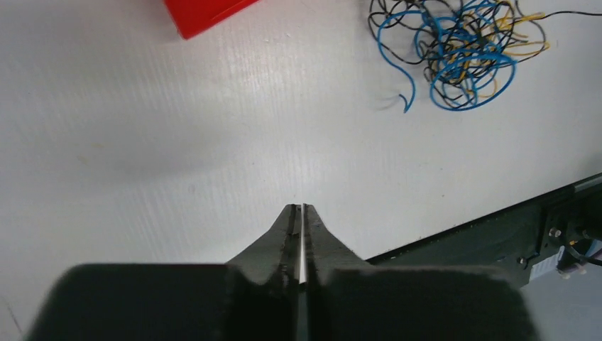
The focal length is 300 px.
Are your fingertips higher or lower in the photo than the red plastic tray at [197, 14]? lower
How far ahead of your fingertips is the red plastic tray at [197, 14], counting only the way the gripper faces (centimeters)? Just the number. 6.9
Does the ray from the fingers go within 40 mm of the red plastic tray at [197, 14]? no
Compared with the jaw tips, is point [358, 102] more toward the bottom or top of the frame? top
